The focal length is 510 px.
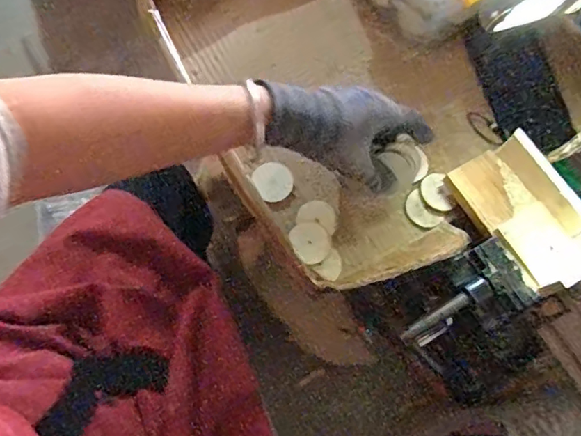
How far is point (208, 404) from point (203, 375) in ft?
0.092

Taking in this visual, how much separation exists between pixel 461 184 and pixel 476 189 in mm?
16

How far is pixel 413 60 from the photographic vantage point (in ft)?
1.950

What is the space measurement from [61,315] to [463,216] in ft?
1.404

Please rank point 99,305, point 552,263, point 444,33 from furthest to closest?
point 444,33 → point 99,305 → point 552,263

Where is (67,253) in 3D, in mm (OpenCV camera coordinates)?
(-248, 39, 568)

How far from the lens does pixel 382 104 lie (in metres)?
0.456

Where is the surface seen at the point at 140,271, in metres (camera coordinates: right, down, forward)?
(-0.163, 0.058, 0.555)

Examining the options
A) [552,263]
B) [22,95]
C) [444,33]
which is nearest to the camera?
[22,95]

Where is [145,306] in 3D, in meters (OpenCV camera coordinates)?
(-0.154, 0.094, 0.541)

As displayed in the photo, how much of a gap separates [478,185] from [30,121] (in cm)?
40.8

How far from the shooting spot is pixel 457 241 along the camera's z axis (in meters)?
0.498

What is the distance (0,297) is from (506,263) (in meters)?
0.518

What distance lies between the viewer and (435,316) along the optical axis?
0.484 metres

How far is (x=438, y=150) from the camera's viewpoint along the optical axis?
1.875 feet

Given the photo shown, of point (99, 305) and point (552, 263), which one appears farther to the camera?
point (99, 305)

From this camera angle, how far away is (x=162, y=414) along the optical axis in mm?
481

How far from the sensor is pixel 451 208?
533mm

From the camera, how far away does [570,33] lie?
548 millimetres

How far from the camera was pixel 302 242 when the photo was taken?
1.680 feet

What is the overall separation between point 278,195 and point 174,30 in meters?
0.234

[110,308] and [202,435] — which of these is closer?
[202,435]

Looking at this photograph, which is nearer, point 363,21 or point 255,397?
point 255,397
